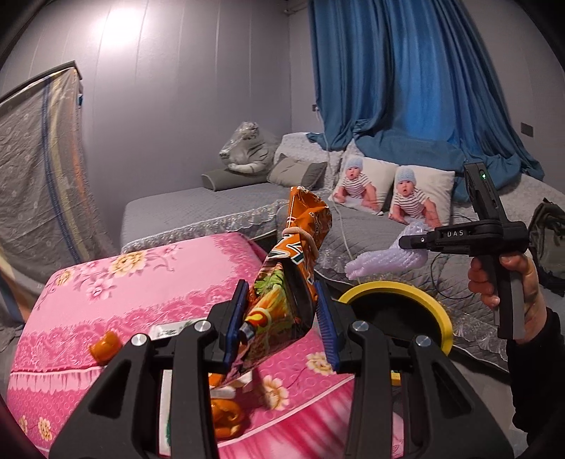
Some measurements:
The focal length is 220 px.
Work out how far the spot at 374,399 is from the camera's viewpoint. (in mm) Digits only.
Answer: 43
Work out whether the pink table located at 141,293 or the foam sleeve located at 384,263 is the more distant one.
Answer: pink table
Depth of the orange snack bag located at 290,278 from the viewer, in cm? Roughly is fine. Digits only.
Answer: 11
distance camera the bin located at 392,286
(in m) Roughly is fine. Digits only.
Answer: 0.47
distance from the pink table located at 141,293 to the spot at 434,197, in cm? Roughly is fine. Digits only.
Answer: 135
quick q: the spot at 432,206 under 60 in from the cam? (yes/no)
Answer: yes
